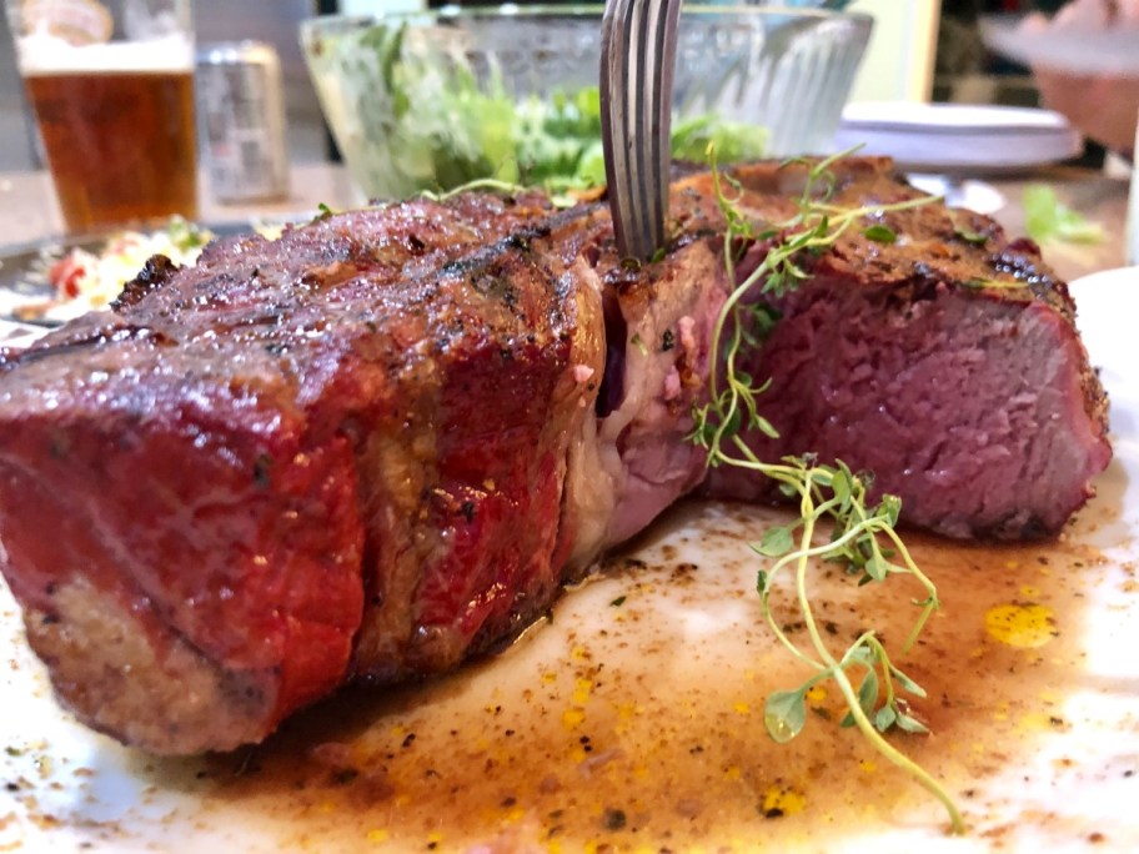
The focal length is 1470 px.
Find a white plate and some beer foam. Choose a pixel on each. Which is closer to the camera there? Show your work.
White plate: pixel (958, 136), depth ≈ 88.0 cm
Beer foam: pixel (103, 55), depth ≈ 71.7 cm
Comparison: 71.7 < 88.0
Closer: beer foam
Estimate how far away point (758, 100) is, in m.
0.759
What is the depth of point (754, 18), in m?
0.716
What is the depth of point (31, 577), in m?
0.341
